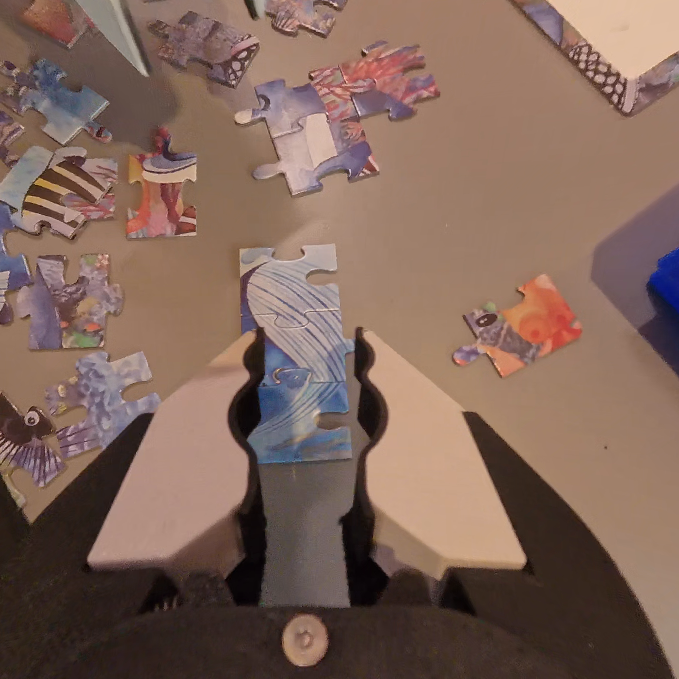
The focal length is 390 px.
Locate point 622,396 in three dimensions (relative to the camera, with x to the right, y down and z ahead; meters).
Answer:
(0.128, 0.028, 0.187)

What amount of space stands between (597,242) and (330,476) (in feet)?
0.568

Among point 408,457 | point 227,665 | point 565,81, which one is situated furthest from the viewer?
point 565,81

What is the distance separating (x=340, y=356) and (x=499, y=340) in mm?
75

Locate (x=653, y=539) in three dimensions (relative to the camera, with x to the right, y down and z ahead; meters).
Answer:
(0.132, 0.086, 0.170)

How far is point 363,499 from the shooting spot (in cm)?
7.4

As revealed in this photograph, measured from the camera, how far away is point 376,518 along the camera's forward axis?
0.068 m

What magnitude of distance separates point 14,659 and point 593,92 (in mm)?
311

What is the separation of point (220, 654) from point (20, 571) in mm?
36

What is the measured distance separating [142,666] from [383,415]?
0.065 meters

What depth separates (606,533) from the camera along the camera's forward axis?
169 mm

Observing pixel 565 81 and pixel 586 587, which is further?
pixel 565 81

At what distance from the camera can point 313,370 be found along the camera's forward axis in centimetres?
17.8

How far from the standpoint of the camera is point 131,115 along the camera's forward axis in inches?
8.17

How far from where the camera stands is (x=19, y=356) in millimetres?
169

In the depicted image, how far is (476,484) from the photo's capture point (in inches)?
2.97

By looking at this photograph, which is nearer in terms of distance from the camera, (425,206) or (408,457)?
(408,457)

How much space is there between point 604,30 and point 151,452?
316 mm

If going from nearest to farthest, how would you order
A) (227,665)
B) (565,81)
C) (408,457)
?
(227,665) → (408,457) → (565,81)

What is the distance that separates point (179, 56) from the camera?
0.220 m

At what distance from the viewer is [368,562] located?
15.7 centimetres

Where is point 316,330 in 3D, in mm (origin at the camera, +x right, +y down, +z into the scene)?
(-12, -3, 184)
